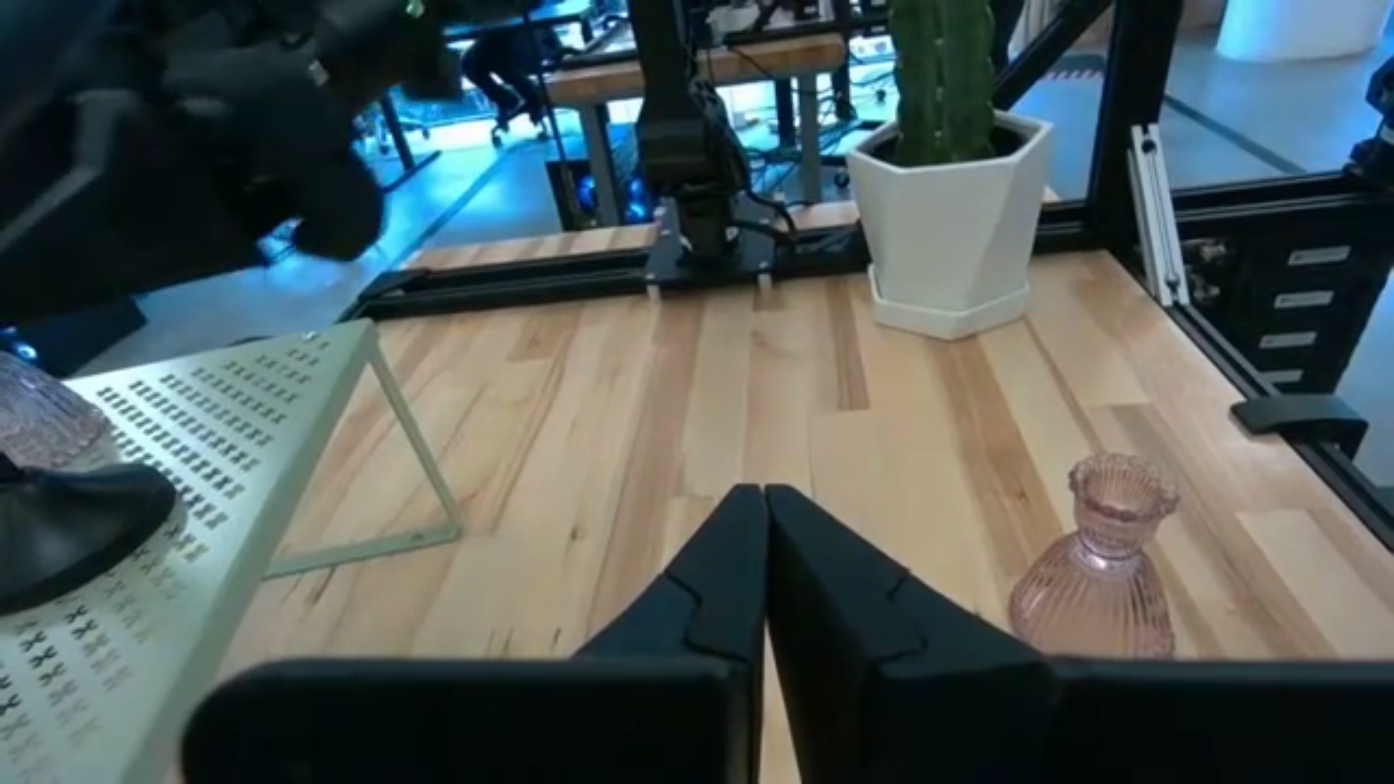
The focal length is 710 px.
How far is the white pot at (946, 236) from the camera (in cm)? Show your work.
Physical size ~ 12.8 cm
Opposite edges: (867, 235), (1038, 221)
Size in the image = sqrt((1038 - 867)**2 + (235 - 221)**2) = 172 px
Depth = focal length * physical size / size in the image = 710 * 12.8 / 172 = 52.8 cm
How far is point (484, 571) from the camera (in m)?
0.437
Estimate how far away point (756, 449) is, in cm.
49.5
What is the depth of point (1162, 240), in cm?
57.4
